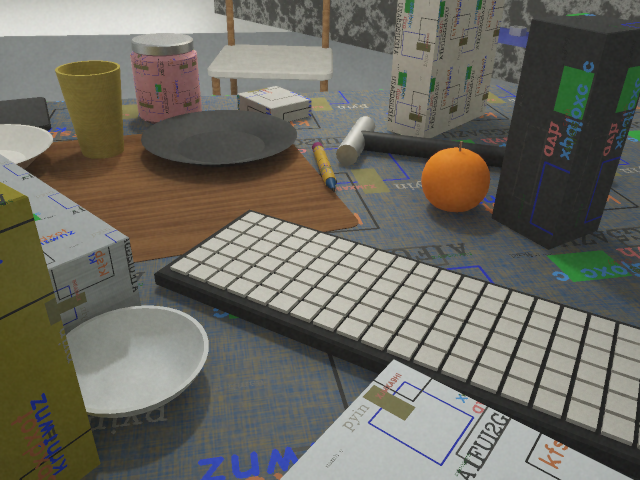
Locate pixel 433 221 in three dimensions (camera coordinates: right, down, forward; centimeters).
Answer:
(11.4, -1.9, 56.6)

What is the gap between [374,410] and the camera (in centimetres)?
32.5

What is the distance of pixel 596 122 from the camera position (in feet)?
1.541

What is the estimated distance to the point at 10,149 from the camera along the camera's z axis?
68.8cm

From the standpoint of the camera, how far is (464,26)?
726 mm

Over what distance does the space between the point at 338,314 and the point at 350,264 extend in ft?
0.220

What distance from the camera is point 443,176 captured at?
1.799 feet

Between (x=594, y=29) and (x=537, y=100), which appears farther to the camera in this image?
(x=537, y=100)

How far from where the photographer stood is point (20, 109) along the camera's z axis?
0.810m

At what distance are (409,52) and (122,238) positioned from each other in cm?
47.9

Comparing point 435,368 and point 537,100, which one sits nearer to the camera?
point 435,368

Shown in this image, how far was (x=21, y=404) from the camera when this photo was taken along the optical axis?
0.259 meters

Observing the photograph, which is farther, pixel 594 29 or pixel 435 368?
pixel 594 29

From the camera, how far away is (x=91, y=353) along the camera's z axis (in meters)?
0.377

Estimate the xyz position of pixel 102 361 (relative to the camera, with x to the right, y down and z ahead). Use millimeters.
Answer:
(-146, 81, 377)

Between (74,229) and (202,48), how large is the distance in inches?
164.81

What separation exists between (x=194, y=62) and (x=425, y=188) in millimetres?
396
